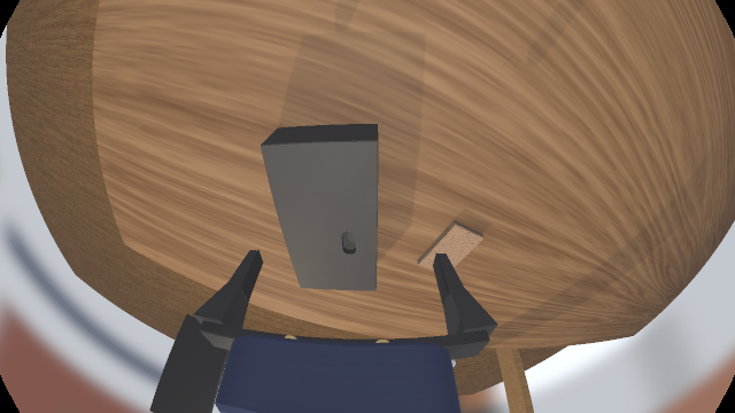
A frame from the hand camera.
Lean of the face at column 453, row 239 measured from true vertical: 89 degrees
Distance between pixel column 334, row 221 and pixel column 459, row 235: 10.4 centimetres
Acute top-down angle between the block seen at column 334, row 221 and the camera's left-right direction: 89 degrees
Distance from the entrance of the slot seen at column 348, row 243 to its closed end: 0.5 centimetres
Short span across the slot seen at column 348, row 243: 0.9 centimetres
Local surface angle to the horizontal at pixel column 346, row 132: 90 degrees
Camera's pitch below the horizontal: 54 degrees
